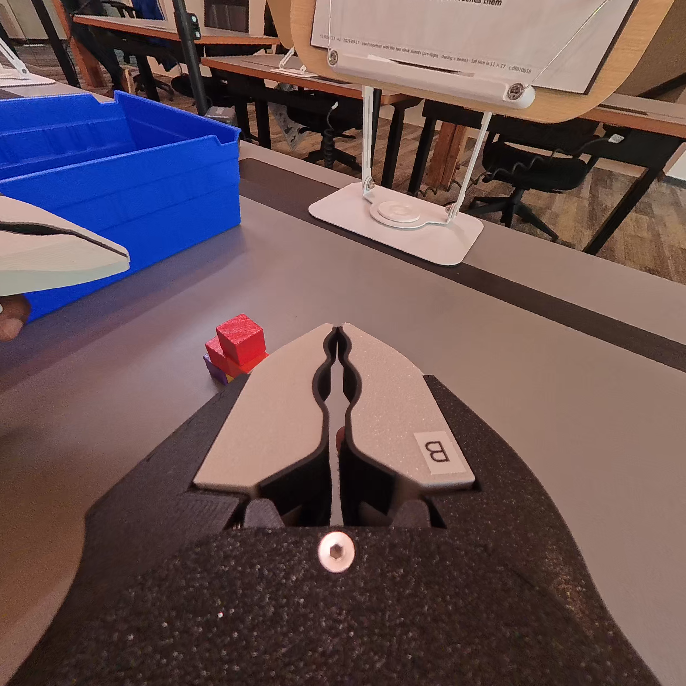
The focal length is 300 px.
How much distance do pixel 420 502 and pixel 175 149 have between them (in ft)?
1.094

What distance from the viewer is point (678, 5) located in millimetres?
3387

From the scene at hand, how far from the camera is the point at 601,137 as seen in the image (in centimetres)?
110.4

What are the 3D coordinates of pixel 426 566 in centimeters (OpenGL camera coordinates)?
(1.4, -3.6, -4.8)

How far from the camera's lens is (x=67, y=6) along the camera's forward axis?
2.931 meters

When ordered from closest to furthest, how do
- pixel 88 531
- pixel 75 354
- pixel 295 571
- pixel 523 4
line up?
pixel 295 571 → pixel 88 531 → pixel 75 354 → pixel 523 4

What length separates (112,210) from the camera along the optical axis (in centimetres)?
25.1

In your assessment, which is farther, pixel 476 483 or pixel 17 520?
pixel 17 520

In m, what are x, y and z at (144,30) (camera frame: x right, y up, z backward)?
(-1.159, 1.830, -1.760)

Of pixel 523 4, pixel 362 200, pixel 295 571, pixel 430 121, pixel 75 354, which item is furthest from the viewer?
pixel 430 121

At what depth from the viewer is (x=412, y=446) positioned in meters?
0.073

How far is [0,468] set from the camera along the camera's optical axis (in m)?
0.171

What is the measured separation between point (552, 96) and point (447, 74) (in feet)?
0.313

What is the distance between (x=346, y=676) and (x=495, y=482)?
4.4 cm

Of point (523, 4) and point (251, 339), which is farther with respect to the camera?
point (523, 4)

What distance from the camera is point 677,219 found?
2470 millimetres

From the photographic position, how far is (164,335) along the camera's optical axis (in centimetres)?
24.9

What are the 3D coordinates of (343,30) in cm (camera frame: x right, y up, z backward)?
(0.1, 32.7, -31.5)

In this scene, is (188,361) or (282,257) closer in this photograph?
(188,361)

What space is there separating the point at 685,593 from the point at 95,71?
5.629 m

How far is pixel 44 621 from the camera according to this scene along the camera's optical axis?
131mm

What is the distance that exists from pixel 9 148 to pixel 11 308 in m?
0.333

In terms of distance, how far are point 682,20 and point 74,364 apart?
6344 mm
